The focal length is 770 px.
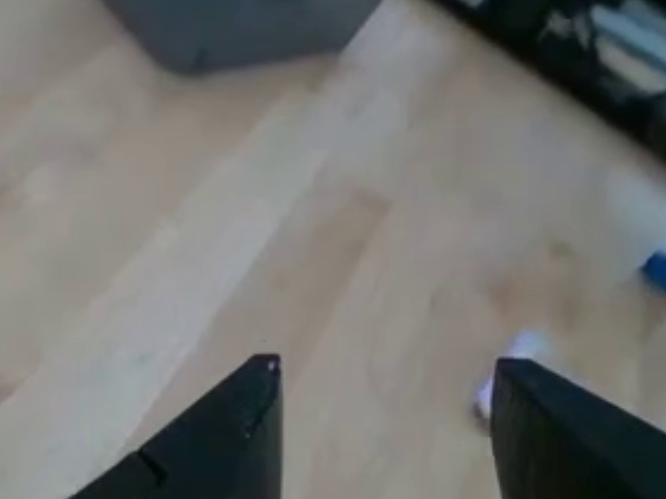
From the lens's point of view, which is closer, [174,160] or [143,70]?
[174,160]

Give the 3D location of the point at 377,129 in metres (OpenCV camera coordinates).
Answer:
(0.029, -0.080, 0.517)

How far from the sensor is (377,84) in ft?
1.82

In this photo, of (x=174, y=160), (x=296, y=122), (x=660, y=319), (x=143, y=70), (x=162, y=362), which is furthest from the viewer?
(x=660, y=319)

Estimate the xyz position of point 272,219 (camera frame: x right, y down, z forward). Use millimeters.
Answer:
(-33, -16, 417)

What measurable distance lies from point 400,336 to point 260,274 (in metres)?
0.08

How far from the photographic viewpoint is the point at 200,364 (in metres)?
0.34

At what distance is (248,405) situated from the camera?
0.09 m

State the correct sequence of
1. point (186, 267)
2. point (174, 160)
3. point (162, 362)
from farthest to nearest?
1. point (174, 160)
2. point (186, 267)
3. point (162, 362)

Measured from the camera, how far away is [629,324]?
1.681ft

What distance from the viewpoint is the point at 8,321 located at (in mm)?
307

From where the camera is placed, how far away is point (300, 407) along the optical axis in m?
0.35

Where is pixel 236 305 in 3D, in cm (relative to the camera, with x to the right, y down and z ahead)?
(-4.6, 2.7, 36.8)

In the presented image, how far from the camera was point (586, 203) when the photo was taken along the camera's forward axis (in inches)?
23.06

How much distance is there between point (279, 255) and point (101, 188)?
96 mm

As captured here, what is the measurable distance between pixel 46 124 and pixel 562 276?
332 mm

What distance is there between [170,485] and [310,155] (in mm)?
407

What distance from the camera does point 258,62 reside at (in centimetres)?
49.1

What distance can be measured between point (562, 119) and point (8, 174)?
0.47m

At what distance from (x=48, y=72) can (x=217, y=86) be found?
0.334 ft

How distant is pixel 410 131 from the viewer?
1.757 ft

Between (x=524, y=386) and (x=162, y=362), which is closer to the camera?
(x=524, y=386)

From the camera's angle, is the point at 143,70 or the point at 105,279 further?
the point at 143,70
